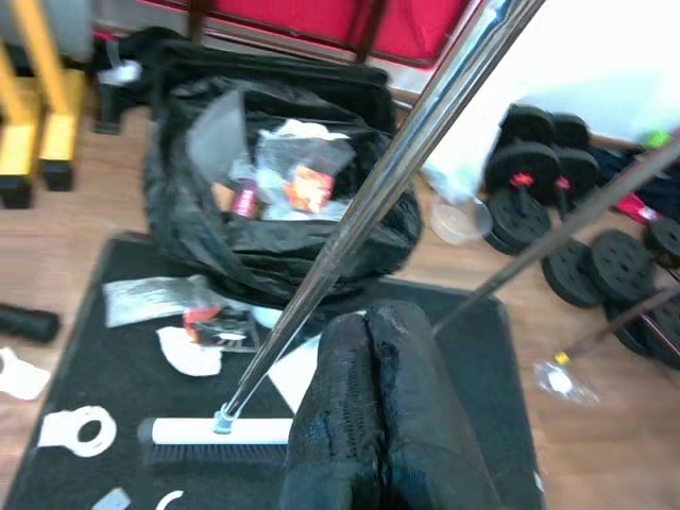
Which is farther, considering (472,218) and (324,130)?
(472,218)

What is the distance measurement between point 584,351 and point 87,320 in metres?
1.14

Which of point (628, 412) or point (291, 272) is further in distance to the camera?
point (628, 412)

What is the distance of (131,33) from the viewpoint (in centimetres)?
107.8

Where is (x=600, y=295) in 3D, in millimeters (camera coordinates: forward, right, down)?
(1172, 694, 120)

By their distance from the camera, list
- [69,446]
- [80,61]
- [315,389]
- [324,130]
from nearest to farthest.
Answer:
1. [315,389]
2. [69,446]
3. [324,130]
4. [80,61]

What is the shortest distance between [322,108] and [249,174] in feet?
0.65

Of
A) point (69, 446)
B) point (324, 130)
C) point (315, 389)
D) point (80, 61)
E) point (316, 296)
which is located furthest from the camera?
point (80, 61)

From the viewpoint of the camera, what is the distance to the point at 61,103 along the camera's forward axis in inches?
35.79

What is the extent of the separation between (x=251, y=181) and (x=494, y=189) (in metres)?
0.74

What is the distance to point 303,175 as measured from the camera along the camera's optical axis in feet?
2.88

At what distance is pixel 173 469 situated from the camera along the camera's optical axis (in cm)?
69.9

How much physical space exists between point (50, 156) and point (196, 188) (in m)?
0.42

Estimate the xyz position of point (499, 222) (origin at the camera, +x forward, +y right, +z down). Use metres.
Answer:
(1.158, 0.412, -0.079)

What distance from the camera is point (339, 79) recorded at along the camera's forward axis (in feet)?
2.89

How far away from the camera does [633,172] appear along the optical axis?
16.54 inches

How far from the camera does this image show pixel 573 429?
0.98 meters

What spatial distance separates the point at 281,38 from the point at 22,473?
101.2cm

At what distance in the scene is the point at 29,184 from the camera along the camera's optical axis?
85.2 cm

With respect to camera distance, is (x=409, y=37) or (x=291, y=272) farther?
(x=409, y=37)

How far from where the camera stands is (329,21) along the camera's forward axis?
1045mm

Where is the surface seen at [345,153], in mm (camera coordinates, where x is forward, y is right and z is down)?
(875, -1, -200)

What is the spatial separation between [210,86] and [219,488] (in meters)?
0.71
